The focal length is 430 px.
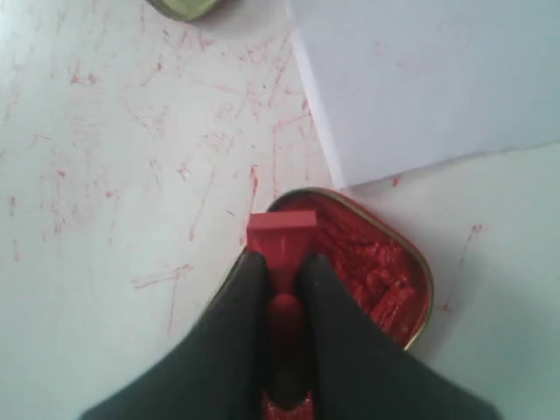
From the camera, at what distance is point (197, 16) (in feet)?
0.746

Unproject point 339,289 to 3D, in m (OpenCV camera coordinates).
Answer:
(0.013, 0.022, 0.096)

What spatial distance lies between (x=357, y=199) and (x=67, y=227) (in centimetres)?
17.5

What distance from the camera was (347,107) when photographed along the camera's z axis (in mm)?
209

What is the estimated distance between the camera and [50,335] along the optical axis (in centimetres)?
26.6

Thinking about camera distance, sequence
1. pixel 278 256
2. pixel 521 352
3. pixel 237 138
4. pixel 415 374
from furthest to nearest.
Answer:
pixel 237 138
pixel 521 352
pixel 278 256
pixel 415 374

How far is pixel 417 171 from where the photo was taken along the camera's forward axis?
20.0 centimetres

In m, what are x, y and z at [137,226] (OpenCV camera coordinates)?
(-0.080, 0.020, 0.247)

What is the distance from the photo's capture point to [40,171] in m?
0.268

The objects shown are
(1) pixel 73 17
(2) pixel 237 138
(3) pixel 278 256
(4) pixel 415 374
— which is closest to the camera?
(4) pixel 415 374

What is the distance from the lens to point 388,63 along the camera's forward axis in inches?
8.12

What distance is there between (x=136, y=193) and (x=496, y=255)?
0.188m

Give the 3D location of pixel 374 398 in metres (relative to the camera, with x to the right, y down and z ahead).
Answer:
(0.014, 0.029, 0.061)

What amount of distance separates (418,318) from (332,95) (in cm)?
11.0

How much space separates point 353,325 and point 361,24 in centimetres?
17.0

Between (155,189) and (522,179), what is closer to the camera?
(522,179)

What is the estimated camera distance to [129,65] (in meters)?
0.248

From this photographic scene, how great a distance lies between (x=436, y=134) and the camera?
0.198 m

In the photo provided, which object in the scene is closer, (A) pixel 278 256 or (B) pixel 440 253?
(A) pixel 278 256

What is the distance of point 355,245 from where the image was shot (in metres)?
0.193

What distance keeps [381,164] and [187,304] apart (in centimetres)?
12.8

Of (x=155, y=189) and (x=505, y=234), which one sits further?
(x=155, y=189)
